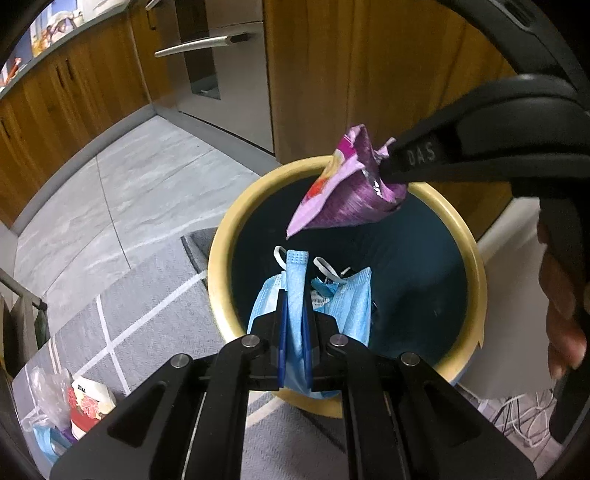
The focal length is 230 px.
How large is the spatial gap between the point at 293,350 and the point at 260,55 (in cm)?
45.2

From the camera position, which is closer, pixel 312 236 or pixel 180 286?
pixel 180 286

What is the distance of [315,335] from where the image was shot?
3.15 inches

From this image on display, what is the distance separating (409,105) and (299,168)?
167mm

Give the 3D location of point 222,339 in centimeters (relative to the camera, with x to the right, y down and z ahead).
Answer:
(-5.8, 8.0, 16.9)

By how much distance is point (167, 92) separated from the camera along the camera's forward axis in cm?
69.5

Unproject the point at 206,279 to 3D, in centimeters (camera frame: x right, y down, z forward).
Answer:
(-8.1, 3.5, 20.1)

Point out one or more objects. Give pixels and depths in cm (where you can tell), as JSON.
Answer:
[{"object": "wrapper", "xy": [350, 199], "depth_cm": 9.6}, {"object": "grey mat", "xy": [140, 325], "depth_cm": 17.4}, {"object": "wooden cabinet", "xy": [369, 74], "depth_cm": 22.3}, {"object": "light blue face mask", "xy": [350, 299]}]

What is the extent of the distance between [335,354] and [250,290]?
155 millimetres

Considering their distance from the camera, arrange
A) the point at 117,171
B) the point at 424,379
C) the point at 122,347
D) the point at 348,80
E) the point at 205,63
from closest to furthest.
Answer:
the point at 424,379
the point at 122,347
the point at 348,80
the point at 205,63
the point at 117,171

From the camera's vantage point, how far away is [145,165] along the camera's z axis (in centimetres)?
72.1

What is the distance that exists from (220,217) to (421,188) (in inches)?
18.28

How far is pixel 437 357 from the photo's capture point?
0.144 meters

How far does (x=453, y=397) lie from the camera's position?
0.041m

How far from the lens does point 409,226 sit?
10.20 inches

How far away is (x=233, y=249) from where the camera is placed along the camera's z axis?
0.194 meters

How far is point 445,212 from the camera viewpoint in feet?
0.682

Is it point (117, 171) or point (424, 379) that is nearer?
point (424, 379)
